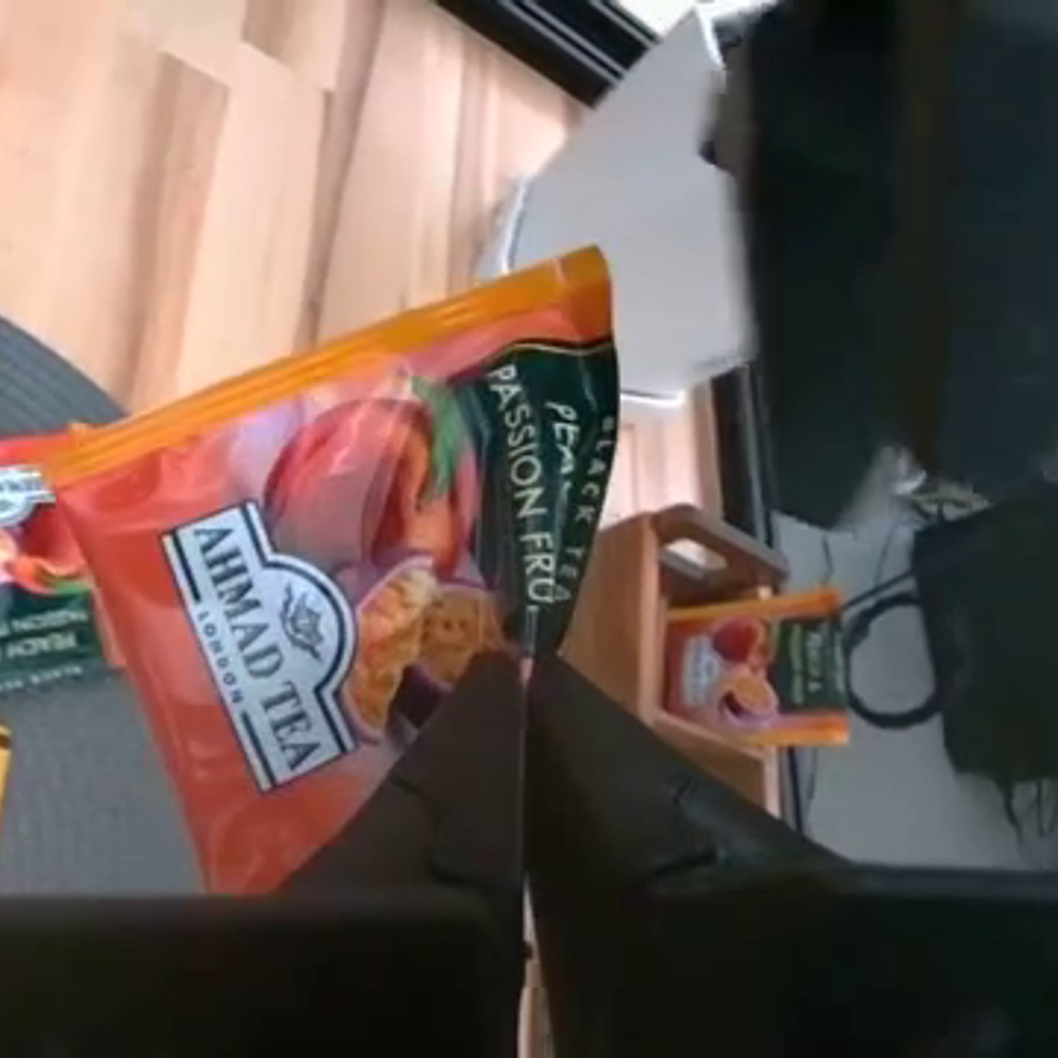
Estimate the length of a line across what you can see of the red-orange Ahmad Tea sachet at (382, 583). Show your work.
True size ≈ 5.9 cm
Edge pixels: (132, 677), (600, 503)
Apparent size = √((600 − 132)² + (677 − 503)²) = 499 px
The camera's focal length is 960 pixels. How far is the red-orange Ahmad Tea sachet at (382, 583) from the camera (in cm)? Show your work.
Distance = focal length × true size / apparent size = 960 × 5.9 / 499 = 11.4 cm
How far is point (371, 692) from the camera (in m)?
0.110
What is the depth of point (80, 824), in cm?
26.4
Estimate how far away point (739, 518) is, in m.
0.484
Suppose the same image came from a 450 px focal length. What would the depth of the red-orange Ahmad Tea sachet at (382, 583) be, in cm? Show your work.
Distance = focal length × true size / apparent size = 450 × 5.9 / 499 = 5.3 cm
